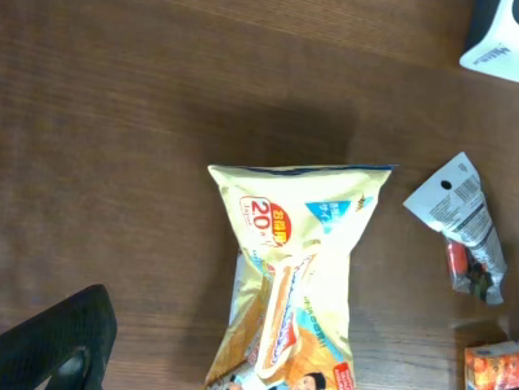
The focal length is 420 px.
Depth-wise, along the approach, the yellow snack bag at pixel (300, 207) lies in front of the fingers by 17.1 centimetres.
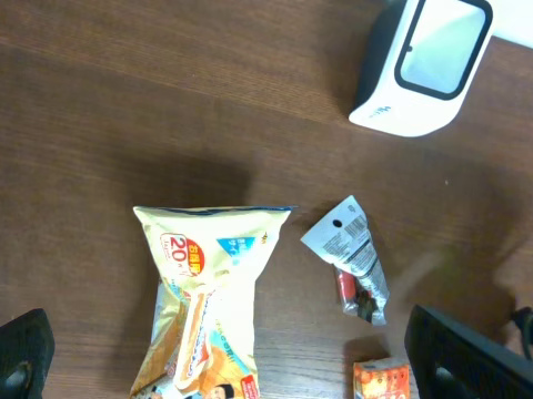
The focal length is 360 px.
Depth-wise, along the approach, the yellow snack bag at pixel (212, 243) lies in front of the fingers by 17.1 centimetres.
